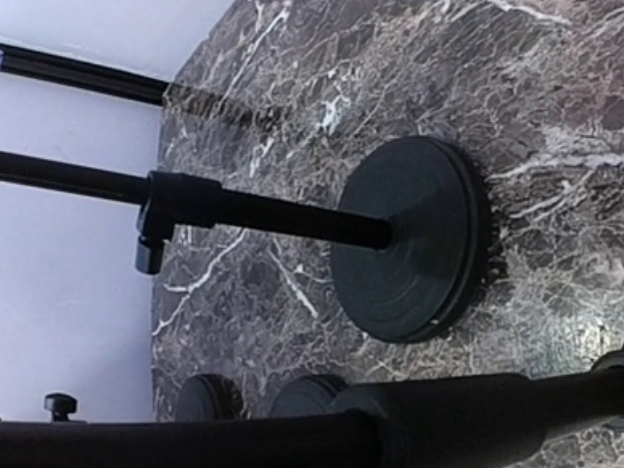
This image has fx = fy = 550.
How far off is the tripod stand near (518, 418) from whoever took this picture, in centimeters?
9.4
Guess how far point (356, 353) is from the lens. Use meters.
0.330
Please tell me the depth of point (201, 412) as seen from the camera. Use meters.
0.472
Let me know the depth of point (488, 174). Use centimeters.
26.2
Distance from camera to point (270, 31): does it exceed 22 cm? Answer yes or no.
yes
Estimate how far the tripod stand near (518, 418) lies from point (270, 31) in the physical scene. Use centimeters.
46.9
